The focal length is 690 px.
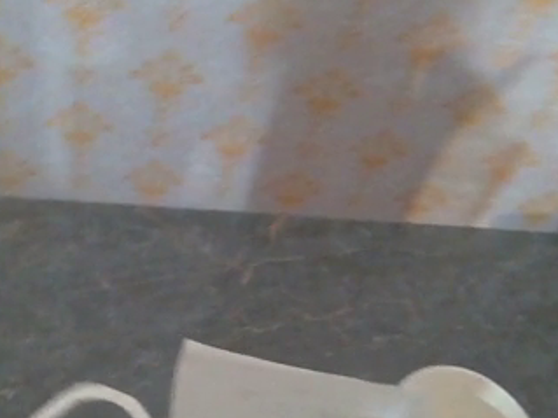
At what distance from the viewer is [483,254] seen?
2.558 ft

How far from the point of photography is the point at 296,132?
0.665m

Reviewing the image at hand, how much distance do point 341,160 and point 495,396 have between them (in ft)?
1.092

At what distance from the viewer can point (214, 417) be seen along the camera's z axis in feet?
0.956

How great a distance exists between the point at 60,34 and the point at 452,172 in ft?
1.344

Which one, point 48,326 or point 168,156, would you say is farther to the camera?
point 168,156

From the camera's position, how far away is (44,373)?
555mm

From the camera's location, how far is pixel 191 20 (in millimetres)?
562

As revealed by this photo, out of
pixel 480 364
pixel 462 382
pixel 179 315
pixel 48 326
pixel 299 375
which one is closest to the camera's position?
pixel 299 375

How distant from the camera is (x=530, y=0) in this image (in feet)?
1.955

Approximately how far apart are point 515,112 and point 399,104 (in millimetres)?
115

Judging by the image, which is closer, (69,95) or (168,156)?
(69,95)

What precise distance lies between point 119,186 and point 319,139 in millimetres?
202

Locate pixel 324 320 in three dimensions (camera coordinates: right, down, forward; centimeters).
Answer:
(4.3, 10.9, 66.5)

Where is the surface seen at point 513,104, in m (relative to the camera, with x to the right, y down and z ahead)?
(0.216, -0.095, 0.677)

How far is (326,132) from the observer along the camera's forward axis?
0.670m

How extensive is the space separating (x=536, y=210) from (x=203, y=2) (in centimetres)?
45.5

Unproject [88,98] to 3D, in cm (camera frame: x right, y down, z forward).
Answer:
(-16.8, -9.6, 60.3)

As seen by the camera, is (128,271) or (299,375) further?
(128,271)

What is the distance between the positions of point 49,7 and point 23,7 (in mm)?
20

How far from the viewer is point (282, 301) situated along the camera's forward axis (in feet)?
2.194

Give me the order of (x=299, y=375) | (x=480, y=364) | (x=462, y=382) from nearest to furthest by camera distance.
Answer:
(x=299, y=375)
(x=462, y=382)
(x=480, y=364)

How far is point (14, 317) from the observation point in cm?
58.3
